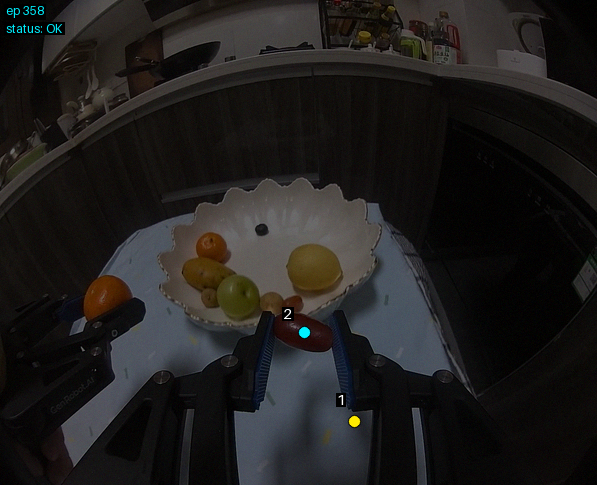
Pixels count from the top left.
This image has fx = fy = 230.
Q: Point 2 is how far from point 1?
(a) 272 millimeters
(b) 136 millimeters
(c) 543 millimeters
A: b
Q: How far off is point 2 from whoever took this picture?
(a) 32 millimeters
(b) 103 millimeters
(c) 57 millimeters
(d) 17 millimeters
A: b
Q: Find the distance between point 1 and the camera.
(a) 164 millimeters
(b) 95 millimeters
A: a
